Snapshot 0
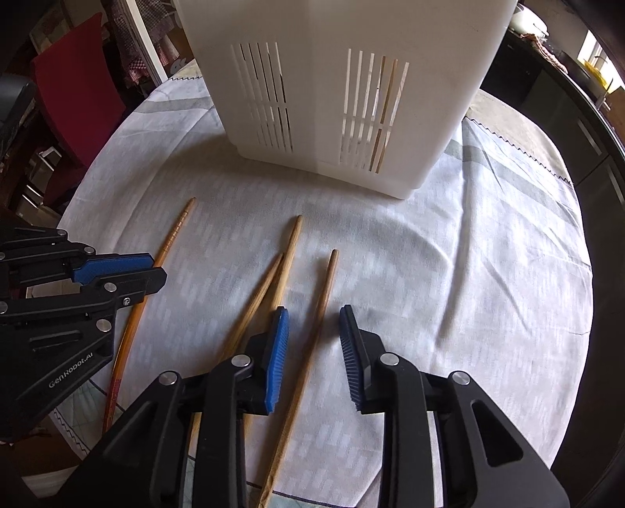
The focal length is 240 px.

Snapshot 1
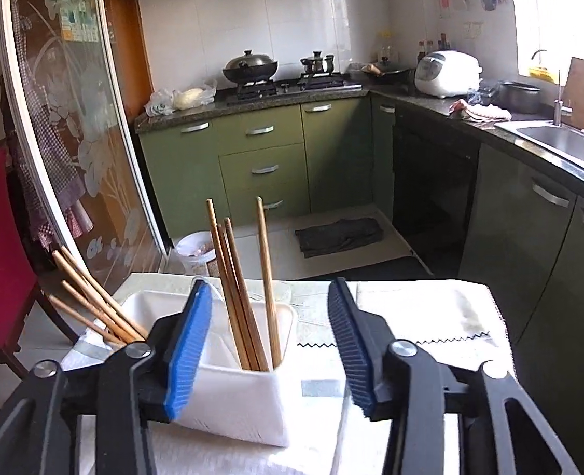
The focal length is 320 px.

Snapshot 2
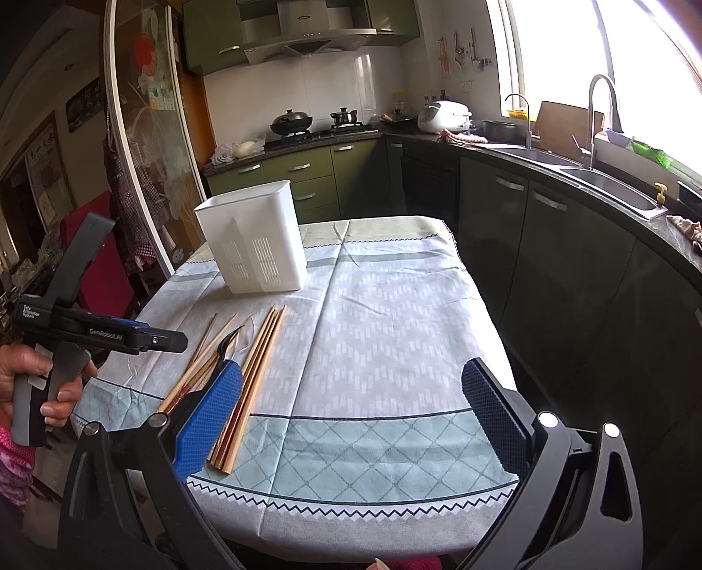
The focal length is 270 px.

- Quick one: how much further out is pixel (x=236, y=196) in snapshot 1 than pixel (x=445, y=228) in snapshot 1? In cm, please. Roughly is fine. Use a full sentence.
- The front-to-back separation from pixel (x=445, y=228) in snapshot 1 back to pixel (x=236, y=196) in snapshot 1 is 60 cm.
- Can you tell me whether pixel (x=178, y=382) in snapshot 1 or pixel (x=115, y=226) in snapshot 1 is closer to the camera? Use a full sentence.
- Comparing how far pixel (x=178, y=382) in snapshot 1 and pixel (x=115, y=226) in snapshot 1 are from the camera, the nearer is pixel (x=178, y=382) in snapshot 1.
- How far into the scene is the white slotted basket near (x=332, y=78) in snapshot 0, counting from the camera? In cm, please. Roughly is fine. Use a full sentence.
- The white slotted basket near (x=332, y=78) in snapshot 0 lies at roughly 8 cm from the camera.
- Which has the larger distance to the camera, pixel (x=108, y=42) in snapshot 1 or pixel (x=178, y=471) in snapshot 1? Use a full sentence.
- Of pixel (x=108, y=42) in snapshot 1 and pixel (x=178, y=471) in snapshot 1, the one farther from the camera is pixel (x=108, y=42) in snapshot 1.
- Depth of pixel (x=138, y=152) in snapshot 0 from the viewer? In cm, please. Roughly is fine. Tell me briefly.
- The camera depth at pixel (x=138, y=152) in snapshot 0 is 18 cm.
